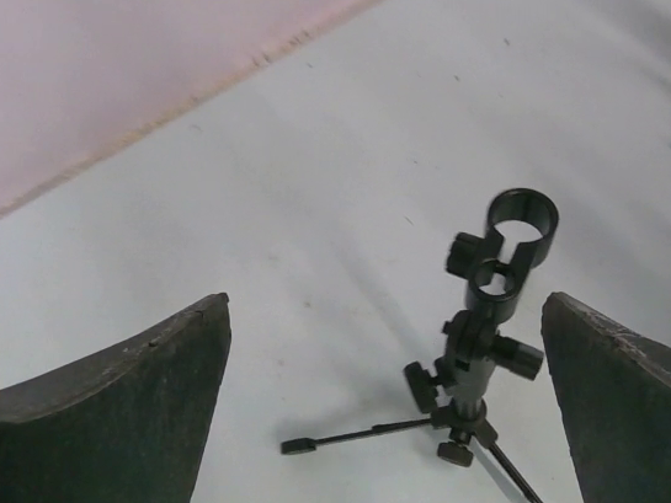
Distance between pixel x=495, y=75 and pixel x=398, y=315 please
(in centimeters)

Close to 25.0 centimeters.

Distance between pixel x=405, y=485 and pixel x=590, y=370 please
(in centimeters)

Close to 26.4 centimeters.

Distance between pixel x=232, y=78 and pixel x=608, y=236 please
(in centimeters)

Close to 39.5 centimeters.

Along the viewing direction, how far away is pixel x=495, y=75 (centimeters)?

About 47.8 centimeters from the camera.

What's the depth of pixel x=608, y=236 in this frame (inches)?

The depth is 15.1 inches.

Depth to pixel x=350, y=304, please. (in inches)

About 16.0 inches.

